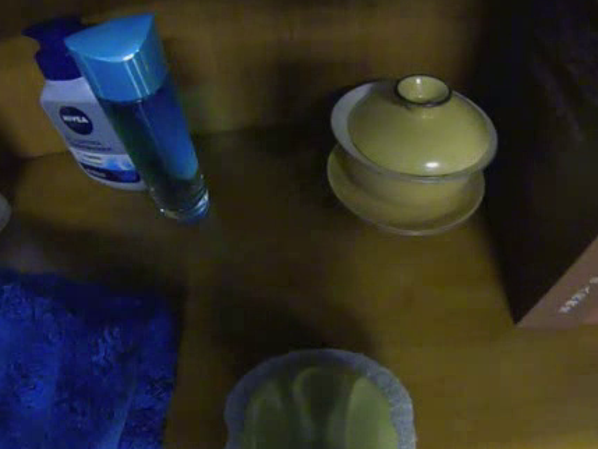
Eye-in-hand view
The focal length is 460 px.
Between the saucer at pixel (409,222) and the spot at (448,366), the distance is nine centimetres.
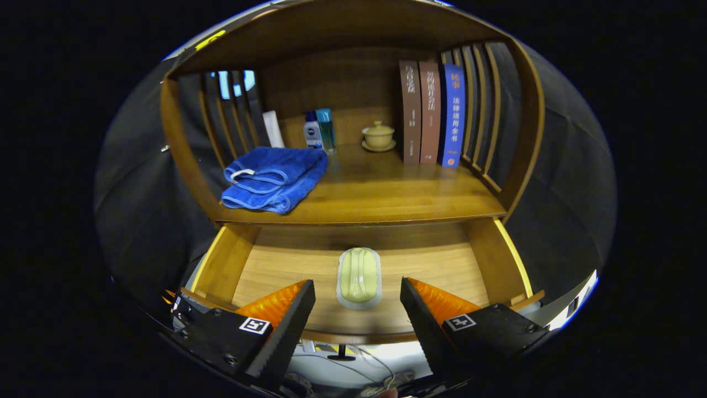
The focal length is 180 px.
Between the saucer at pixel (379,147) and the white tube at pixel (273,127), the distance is twenty-nine centimetres.
